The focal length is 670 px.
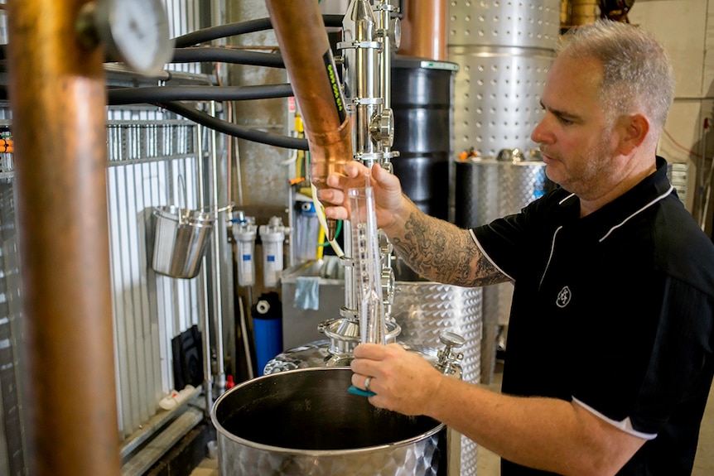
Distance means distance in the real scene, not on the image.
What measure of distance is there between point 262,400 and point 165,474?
171 cm

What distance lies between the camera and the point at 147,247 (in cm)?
272

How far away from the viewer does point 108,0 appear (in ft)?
1.20

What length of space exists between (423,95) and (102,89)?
2.81 metres

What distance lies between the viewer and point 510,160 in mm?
3455

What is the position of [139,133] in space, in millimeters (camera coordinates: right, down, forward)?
(-830, -398, 2553)

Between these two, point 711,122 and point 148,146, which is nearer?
point 148,146

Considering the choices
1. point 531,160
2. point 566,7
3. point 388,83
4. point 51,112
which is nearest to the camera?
point 51,112

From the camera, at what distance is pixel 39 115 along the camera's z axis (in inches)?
13.8

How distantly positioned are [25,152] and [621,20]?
497 cm

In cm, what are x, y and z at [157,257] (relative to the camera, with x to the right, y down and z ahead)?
(-80, 8, 269)

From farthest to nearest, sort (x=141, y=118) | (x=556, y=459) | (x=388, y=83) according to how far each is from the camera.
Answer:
(x=141, y=118) → (x=388, y=83) → (x=556, y=459)

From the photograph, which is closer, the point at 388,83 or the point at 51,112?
the point at 51,112

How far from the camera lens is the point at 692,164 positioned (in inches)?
202

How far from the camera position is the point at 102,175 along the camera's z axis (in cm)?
38

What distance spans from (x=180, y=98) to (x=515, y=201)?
2.28m

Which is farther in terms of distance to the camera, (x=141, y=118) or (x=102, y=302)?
(x=141, y=118)

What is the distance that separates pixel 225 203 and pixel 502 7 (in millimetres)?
1784

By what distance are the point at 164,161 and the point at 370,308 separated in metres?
1.95

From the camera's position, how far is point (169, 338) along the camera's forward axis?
2971 millimetres

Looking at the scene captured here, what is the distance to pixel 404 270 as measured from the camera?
3104mm

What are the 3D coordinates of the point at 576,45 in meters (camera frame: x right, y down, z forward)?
(0.44, -0.38, 1.34)

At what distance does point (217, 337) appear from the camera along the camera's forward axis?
3.15 meters
